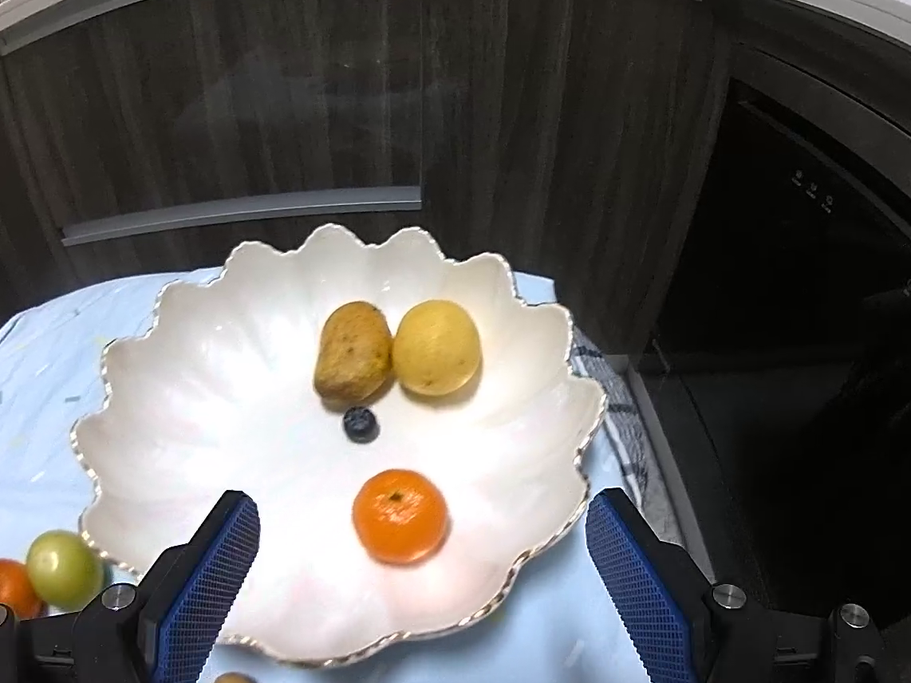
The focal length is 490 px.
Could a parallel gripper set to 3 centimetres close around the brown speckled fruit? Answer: No.
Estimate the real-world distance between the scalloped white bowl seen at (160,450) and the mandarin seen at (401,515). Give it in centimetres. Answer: Somewhere around 15.5 centimetres.
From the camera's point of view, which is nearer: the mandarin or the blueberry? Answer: the mandarin
